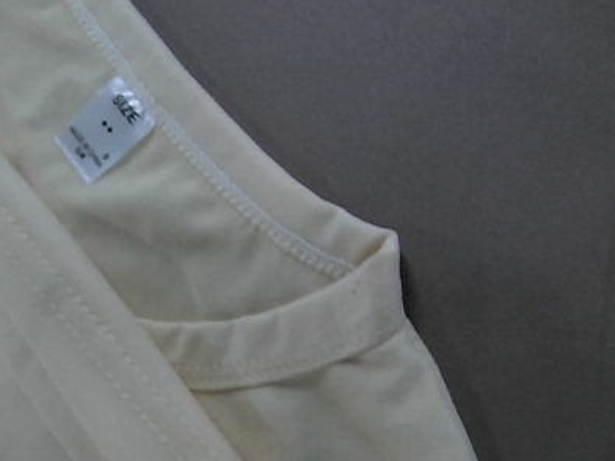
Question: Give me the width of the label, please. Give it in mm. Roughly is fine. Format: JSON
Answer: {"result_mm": 25}

